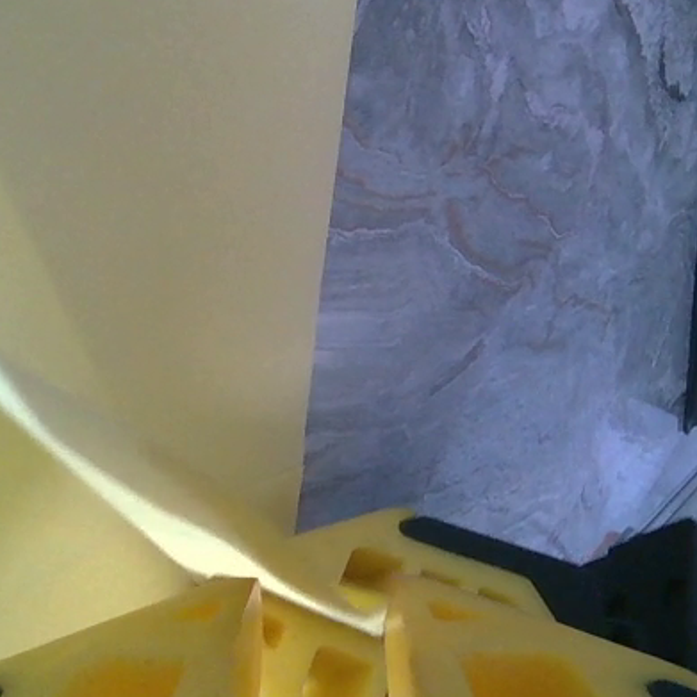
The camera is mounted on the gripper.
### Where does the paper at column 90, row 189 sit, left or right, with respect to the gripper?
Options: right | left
left

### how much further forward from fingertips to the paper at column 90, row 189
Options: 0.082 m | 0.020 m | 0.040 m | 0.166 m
0.020 m

